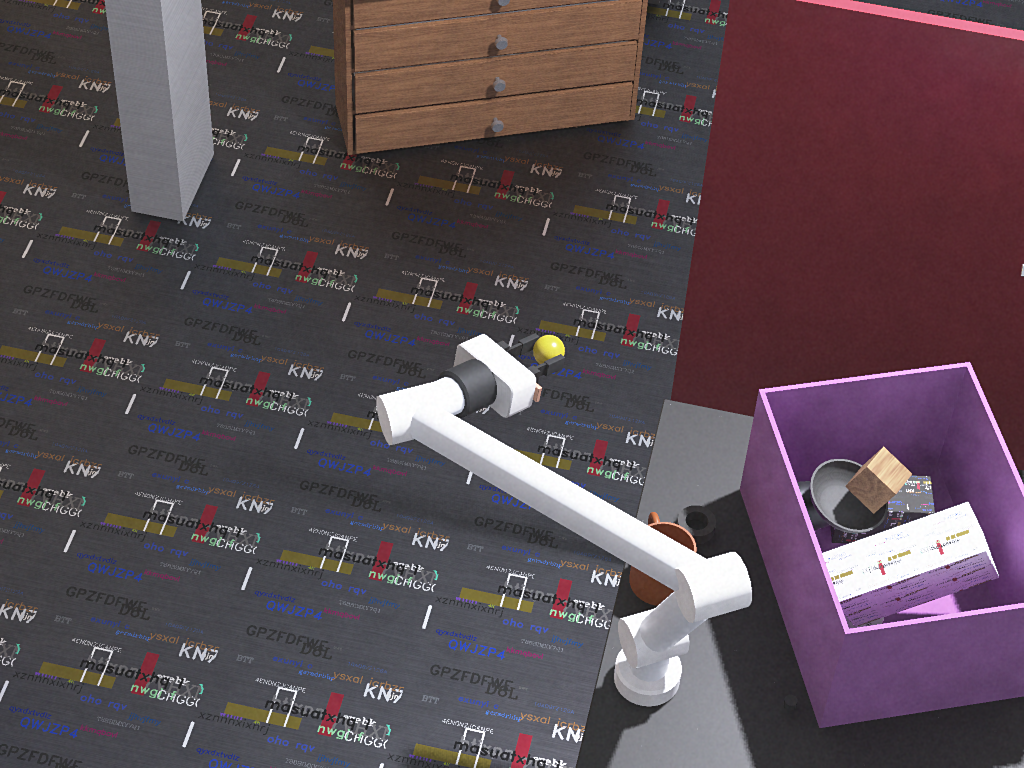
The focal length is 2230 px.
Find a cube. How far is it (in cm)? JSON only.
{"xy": [878, 480], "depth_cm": 291.2}
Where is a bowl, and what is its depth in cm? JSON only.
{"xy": [841, 499], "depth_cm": 298.3}
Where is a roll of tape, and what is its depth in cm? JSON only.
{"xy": [700, 516], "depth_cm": 312.1}
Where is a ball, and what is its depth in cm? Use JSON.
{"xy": [547, 348], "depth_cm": 299.3}
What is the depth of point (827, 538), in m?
3.113
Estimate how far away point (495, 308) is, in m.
4.536
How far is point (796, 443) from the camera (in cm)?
309.9
